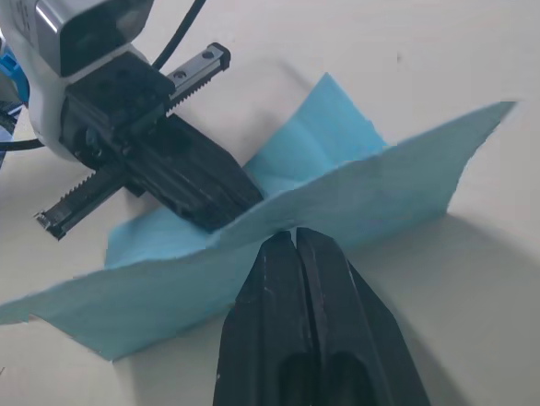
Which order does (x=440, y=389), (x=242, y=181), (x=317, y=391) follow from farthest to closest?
(x=242, y=181) > (x=440, y=389) > (x=317, y=391)

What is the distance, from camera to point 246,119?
0.20 meters

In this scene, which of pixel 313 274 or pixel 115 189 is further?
pixel 115 189

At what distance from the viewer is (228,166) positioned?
0.472 ft

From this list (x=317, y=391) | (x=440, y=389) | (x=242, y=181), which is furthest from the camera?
(x=242, y=181)

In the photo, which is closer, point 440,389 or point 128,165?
point 440,389

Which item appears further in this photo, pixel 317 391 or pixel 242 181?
pixel 242 181

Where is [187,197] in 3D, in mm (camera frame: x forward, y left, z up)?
(135, 31, 2)

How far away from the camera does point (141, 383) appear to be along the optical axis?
128 millimetres

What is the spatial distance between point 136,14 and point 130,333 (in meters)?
0.12

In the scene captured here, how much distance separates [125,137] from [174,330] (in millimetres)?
77

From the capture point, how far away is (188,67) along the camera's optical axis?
0.17 metres

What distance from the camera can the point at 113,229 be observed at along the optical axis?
0.18m

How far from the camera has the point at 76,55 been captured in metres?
0.13

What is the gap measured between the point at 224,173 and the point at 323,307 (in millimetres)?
87

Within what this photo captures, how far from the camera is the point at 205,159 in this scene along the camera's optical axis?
5.67 inches

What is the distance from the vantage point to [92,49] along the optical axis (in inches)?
5.14

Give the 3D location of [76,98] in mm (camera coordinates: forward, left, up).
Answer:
(141, 77, 42)

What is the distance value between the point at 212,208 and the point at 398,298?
71 millimetres

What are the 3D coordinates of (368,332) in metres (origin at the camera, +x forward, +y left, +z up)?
(0.061, -0.017, -0.022)

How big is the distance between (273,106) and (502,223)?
0.13 m

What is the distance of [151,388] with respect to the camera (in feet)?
0.41

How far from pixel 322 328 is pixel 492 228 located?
9.0 cm
